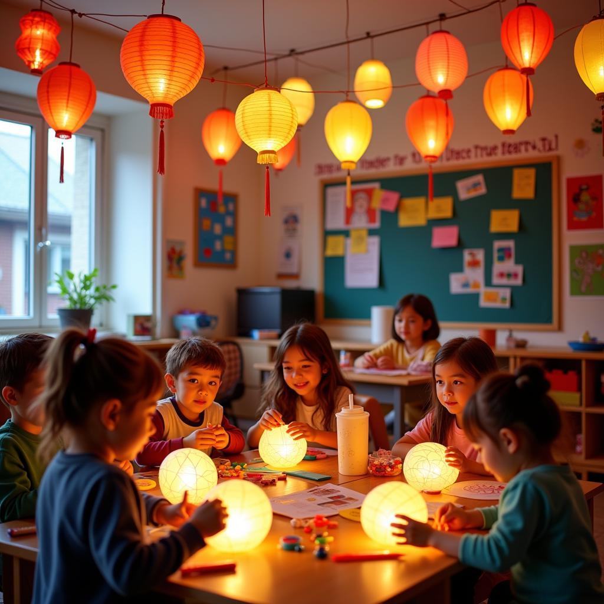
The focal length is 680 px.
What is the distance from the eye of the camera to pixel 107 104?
4.83m

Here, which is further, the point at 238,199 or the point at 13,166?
the point at 238,199

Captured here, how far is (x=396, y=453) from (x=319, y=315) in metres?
3.51

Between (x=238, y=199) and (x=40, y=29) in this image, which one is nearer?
(x=40, y=29)

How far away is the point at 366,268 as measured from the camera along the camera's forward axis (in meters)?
5.35

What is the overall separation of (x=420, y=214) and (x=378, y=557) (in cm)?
402

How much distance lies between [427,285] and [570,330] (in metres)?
1.06

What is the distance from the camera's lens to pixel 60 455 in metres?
1.26

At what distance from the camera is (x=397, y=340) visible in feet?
13.9

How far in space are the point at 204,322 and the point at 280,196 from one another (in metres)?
1.46

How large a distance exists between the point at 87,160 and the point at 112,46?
877 millimetres

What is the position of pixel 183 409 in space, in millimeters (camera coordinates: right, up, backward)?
(-381, -345, -2195)

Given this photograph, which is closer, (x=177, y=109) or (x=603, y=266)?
(x=603, y=266)

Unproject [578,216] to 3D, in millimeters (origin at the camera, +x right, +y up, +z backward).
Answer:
(1796, 558, -4434)

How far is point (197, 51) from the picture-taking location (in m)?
2.38

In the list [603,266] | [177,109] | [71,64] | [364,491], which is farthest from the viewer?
[177,109]

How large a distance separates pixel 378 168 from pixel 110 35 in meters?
2.14

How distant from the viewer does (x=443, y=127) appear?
3.58 meters

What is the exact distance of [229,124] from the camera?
4.20 metres

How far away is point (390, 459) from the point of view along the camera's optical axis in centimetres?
196

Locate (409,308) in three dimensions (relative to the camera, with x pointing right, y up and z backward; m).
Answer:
(0.64, -0.04, -4.05)

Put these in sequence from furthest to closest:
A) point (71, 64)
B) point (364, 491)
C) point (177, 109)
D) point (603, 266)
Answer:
1. point (177, 109)
2. point (603, 266)
3. point (71, 64)
4. point (364, 491)

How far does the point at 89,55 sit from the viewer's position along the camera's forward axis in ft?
14.6
